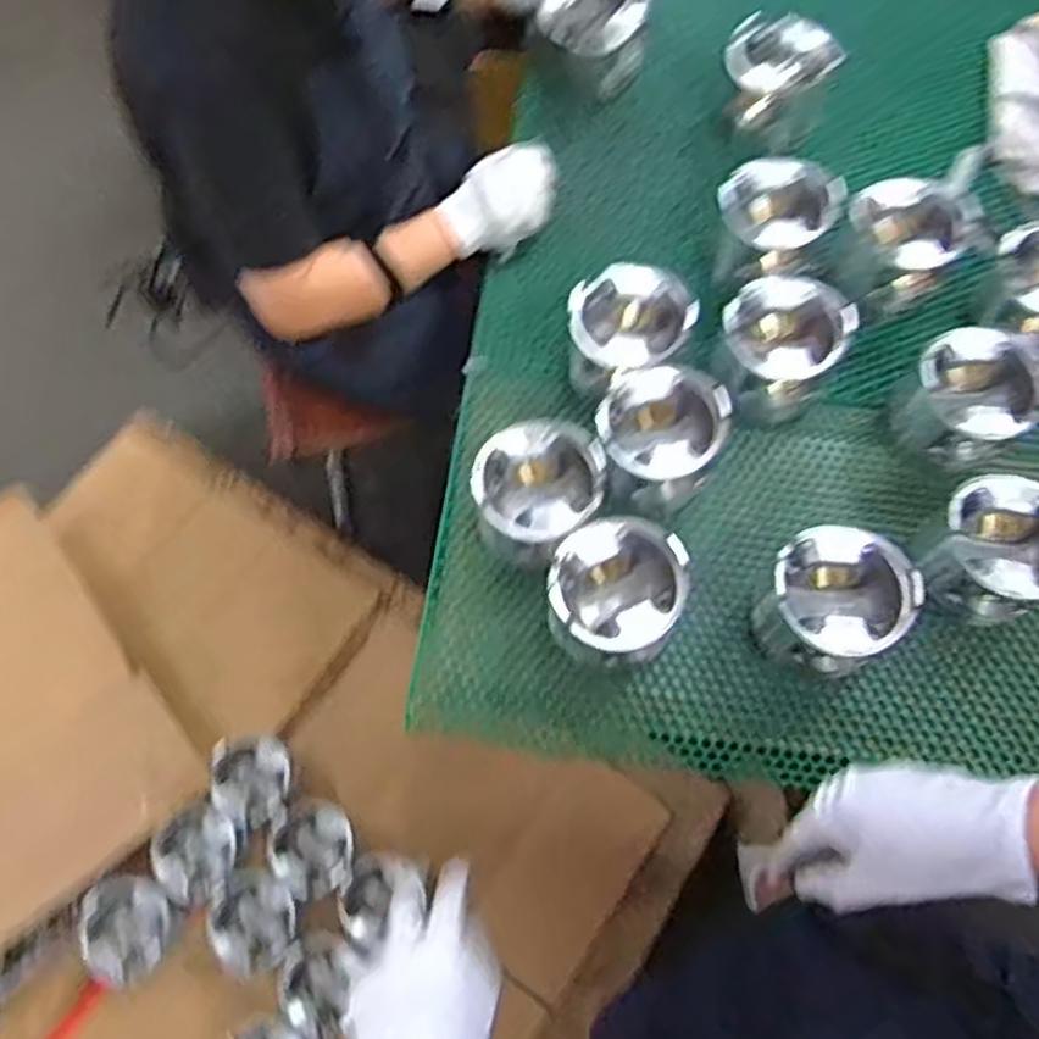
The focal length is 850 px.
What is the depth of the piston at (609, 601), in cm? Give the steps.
Edge pixels: (617, 516), (617, 667)
Real size ≈ 13.2 cm
Size in the image = 667 − 516 = 151 px
Depth = focal length × real size ÷ size in the image = 850 × 13.2 ÷ 151 = 74.3 cm
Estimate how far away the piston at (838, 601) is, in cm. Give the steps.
Edge pixels: (753, 606), (923, 606)
Real size ≈ 14.8 cm
Size in the image = 923 − 753 = 170 px
Depth = focal length × real size ÷ size in the image = 850 × 14.8 ÷ 170 = 74.0 cm
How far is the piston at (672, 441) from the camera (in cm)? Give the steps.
Edge pixels: (663, 365), (663, 518)
Real size ≈ 14.5 cm
Size in the image = 518 − 365 = 153 px
Depth = focal length × real size ÷ size in the image = 850 × 14.5 ÷ 153 = 80.6 cm
